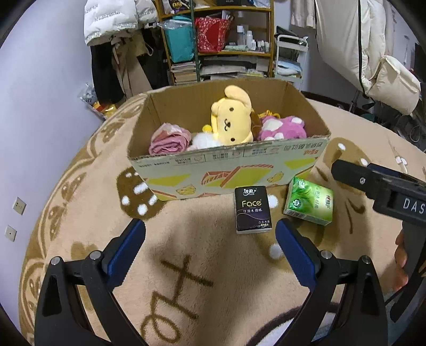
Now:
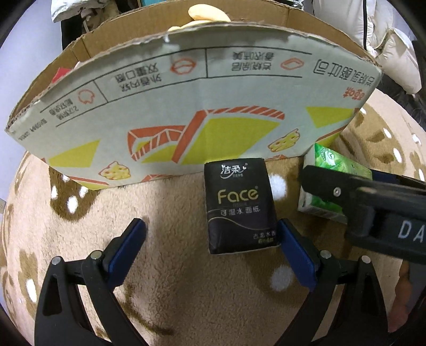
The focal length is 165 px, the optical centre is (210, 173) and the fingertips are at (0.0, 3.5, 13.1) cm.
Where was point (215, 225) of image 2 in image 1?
[240, 217]
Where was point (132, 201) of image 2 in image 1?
[191, 207]
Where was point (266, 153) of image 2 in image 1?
[266, 183]
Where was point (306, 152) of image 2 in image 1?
[290, 182]
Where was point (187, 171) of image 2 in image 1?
[225, 192]
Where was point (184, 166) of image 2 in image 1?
[224, 189]
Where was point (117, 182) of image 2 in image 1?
[183, 196]
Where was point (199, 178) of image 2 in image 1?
[230, 196]
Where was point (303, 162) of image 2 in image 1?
[288, 187]
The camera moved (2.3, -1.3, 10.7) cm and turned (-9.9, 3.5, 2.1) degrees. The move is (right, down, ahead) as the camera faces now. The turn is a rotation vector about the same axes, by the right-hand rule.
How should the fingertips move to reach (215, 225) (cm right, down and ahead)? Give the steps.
In image 1: (240, 217)
Lens distortion: small
With the camera's turn undone = (240, 217) rotated by (9.9, -3.5, -2.1) degrees = (230, 186)
Disparity in y = 186 - 225 = -39 px
Pixels from centre = 186 - 173 = 13 px
Depth = (focal length * move down - pixels from centre * move ahead) / disparity = (165 * (-1.3) - 13 * 10.7) / (-39) = (-214.5 - 139.1) / (-39) = -353.6 / (-39) = 9.1 cm
Right of the camera ≈ 0.3 cm
Down from the camera ≈ 3.0 cm
From the fingertips = (right, down, depth) - fingertips = (0.3, 3.0, 9.1) - (0.0, 3.5, 13.1) = (0.3, -0.5, -4.0) cm
Would the fingertips close on that exact spot? maybe
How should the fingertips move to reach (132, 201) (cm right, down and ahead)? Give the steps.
In image 1: (191, 207)
Lens distortion: too large to triangulate
Depth by eye ≈ 11.7 cm
Right of the camera ≈ -6.1 cm
Down from the camera ≈ 2.2 cm
From the fingertips = (right, down, depth) - fingertips = (-6.1, 2.2, 11.7) - (0.0, 3.5, 13.1) = (-6.1, -1.3, -1.4) cm
Would the fingertips close on that exact spot? no
